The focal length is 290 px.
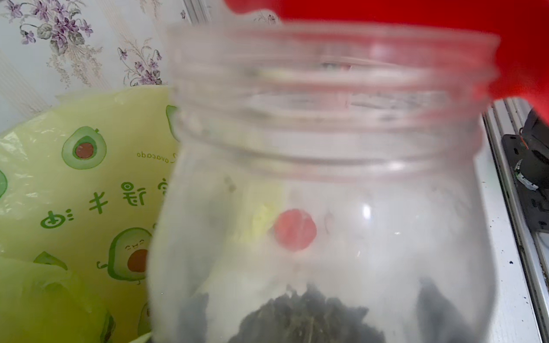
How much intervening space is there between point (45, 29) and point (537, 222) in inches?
32.94

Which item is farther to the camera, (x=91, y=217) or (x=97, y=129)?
(x=91, y=217)

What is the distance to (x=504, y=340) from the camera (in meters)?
0.357

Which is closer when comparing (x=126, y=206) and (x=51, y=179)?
(x=51, y=179)

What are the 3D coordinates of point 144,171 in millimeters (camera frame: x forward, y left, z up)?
(345, 139, 3)

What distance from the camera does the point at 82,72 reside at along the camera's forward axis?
572mm

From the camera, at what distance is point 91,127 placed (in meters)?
0.317

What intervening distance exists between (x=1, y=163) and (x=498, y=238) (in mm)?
613

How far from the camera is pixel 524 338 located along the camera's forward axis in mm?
353

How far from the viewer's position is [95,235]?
0.358 m

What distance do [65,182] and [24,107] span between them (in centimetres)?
27.1

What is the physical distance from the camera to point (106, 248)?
368mm

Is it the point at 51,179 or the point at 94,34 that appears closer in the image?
the point at 51,179

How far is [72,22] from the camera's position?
0.542m

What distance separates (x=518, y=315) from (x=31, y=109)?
0.771 meters

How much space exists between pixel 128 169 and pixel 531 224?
56.9 cm

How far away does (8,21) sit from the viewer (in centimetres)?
46.5

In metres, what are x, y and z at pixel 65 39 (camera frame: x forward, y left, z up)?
(0.536, 0.353, 0.216)

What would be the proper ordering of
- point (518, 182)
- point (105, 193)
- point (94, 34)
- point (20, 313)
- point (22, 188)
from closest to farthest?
point (20, 313), point (22, 188), point (105, 193), point (518, 182), point (94, 34)

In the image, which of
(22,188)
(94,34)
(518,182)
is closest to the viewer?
(22,188)

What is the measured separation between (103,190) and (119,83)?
37.7 centimetres

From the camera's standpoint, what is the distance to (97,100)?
307 millimetres

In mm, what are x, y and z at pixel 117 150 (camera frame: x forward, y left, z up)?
(332, 161, 23)
